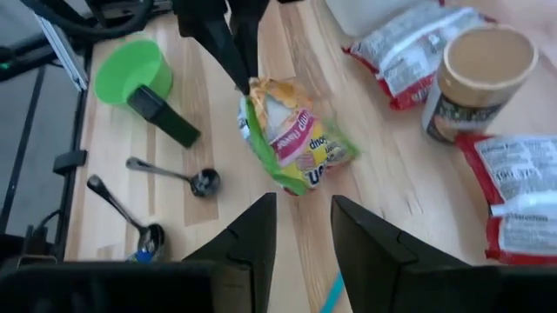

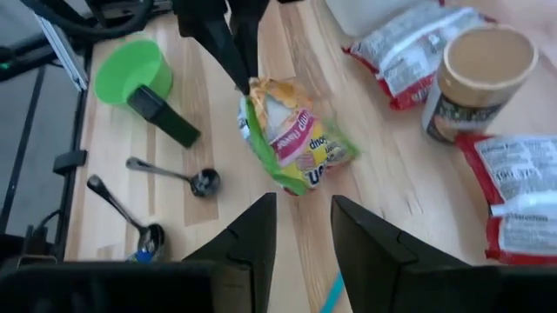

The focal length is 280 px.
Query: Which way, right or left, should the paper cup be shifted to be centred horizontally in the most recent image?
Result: left
